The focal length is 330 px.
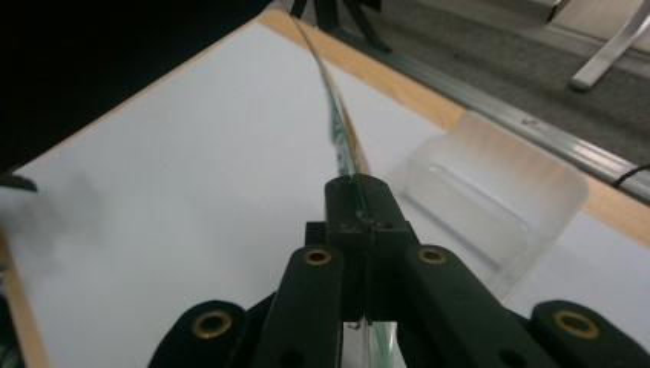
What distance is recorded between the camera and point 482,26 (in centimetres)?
144.1

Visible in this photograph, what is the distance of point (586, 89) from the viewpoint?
1167 mm

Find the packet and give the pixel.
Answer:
[341, 131]

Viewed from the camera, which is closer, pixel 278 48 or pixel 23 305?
pixel 23 305

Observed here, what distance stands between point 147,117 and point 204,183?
0.178m

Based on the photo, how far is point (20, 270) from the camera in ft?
1.341

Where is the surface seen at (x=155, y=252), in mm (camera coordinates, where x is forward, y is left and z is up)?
(393, 200, -81)

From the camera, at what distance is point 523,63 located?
129.9 cm

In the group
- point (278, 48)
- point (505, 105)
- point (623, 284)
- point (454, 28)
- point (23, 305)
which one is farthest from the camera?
point (454, 28)

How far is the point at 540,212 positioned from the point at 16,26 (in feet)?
3.676

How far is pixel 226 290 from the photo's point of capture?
356mm

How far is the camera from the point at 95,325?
0.357 m

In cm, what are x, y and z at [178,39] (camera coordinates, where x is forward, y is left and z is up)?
(115.2, 50.7, 50.3)

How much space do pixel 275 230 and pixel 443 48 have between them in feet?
4.362

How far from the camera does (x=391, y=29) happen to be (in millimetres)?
1527

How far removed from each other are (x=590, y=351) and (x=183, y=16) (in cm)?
134.6

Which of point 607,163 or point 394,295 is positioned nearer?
point 394,295

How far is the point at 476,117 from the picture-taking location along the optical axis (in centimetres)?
31.5
